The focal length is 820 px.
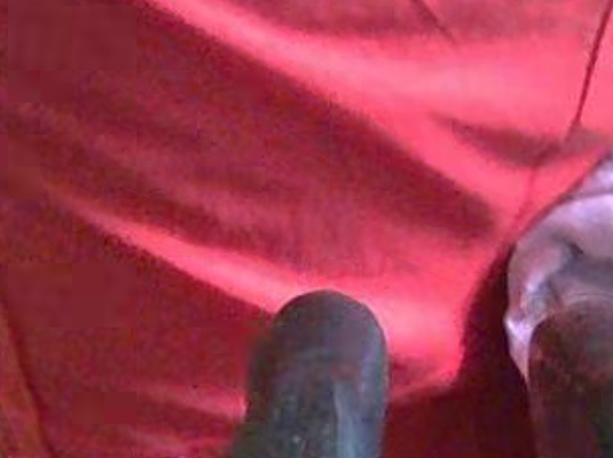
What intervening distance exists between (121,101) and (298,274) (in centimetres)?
11.9

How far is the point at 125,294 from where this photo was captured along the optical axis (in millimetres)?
305

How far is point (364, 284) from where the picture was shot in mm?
373

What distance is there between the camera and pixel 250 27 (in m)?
0.243

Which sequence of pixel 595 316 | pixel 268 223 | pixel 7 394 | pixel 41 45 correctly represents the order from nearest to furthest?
pixel 595 316 < pixel 41 45 < pixel 268 223 < pixel 7 394

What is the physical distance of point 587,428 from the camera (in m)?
0.073

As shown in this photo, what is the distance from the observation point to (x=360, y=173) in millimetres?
308

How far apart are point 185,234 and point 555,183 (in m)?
0.244

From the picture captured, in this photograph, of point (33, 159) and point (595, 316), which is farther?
point (33, 159)

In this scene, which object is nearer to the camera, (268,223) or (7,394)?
(268,223)

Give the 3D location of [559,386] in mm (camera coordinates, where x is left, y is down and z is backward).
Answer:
(-28, 17, -85)

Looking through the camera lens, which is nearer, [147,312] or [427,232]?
[147,312]

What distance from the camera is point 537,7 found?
0.300 meters

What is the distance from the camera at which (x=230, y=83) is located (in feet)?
0.823

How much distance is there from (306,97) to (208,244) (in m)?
0.069

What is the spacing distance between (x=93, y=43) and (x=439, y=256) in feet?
0.724

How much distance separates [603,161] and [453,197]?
0.172 metres

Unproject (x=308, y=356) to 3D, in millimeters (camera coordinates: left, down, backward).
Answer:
(0, 13, -80)

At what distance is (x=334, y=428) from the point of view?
0.225 feet

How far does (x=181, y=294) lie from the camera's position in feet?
1.015

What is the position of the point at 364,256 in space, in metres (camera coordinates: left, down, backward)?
(-0.026, 0.012, -0.357)

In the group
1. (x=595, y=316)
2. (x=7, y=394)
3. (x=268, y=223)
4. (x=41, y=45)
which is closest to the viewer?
(x=595, y=316)

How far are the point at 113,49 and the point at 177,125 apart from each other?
1.28 inches
